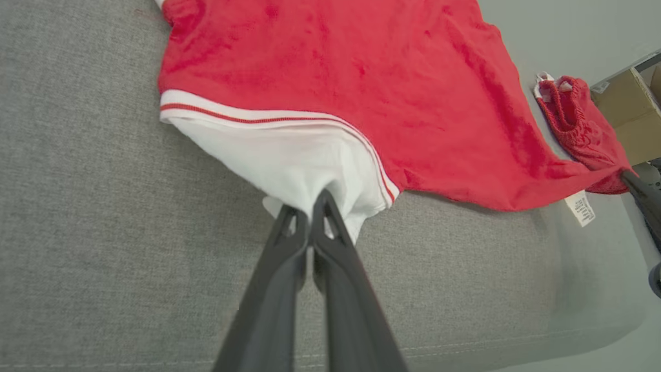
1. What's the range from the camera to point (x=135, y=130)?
Somewhere near 13.7 cm.
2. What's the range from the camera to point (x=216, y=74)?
Somewhere near 15.7 cm.
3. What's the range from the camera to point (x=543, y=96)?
Somewhere near 41.0 cm.
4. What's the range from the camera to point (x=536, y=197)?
Somewhere near 27.8 cm.
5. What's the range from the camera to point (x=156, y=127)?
Somewhere near 14.3 cm.
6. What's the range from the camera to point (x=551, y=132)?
Somewhere near 39.1 cm.
